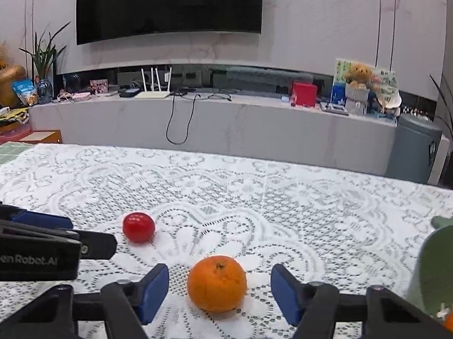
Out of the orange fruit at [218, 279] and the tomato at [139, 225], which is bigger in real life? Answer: The orange fruit
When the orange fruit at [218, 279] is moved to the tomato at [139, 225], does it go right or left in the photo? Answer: Left
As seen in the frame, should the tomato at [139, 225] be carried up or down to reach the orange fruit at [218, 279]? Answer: Down
